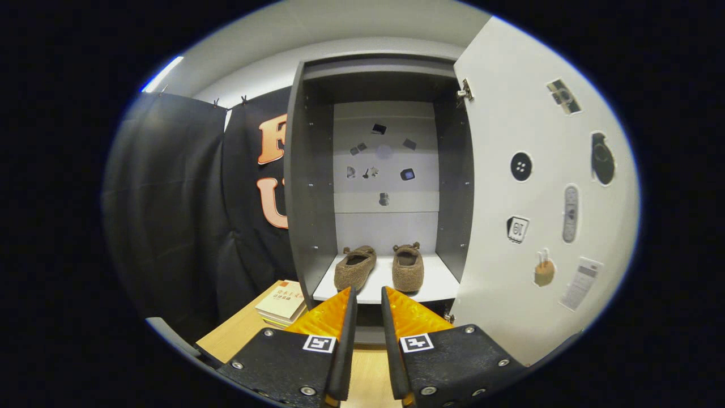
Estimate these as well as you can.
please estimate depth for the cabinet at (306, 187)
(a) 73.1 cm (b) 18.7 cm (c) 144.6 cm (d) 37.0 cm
(d)
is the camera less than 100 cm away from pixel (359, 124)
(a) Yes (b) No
(a)
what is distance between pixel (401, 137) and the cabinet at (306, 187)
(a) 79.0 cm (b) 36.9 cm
(b)
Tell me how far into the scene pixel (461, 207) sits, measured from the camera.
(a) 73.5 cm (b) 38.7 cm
(b)
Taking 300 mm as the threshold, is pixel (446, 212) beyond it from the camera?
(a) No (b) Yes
(b)
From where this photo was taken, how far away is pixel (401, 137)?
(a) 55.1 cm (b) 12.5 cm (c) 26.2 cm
(a)
